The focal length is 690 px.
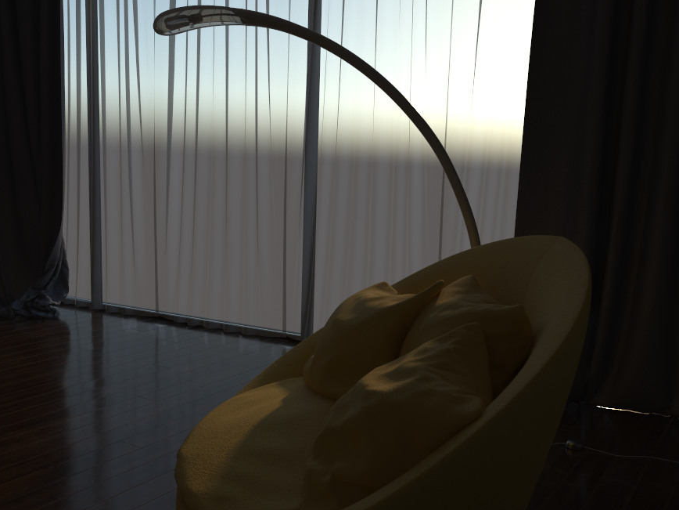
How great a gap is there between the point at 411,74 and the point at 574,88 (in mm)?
1061

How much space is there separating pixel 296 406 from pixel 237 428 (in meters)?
0.19

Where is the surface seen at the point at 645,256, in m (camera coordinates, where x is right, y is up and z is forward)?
(1.48, -0.01, 3.18)

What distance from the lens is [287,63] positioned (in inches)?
175

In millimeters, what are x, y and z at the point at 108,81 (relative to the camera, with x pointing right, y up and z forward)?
(-1629, 1238, 5198)

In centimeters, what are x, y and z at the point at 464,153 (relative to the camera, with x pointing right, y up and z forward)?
(73, 59, 397)

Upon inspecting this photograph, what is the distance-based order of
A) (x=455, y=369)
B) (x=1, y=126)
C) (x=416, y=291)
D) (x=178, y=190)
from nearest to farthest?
(x=455, y=369), (x=416, y=291), (x=178, y=190), (x=1, y=126)

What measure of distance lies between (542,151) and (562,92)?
30cm

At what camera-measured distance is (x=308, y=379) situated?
2318 millimetres

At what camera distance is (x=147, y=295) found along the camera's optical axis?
5250mm

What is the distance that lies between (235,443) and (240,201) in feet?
9.79

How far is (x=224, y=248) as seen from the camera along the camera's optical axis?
16.1 feet

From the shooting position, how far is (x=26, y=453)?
2.89m

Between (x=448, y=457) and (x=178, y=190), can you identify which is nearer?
(x=448, y=457)

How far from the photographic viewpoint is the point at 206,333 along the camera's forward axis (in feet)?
16.0

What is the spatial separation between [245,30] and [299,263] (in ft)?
5.13

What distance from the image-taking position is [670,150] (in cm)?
303

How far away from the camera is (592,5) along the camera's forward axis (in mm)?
3174

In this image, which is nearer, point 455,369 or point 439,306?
point 455,369

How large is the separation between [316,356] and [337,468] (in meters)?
0.74

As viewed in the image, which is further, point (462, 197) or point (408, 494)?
point (462, 197)

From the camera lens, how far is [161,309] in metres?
5.19

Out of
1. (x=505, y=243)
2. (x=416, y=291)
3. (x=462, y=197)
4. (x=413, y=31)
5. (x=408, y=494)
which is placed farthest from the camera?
(x=413, y=31)
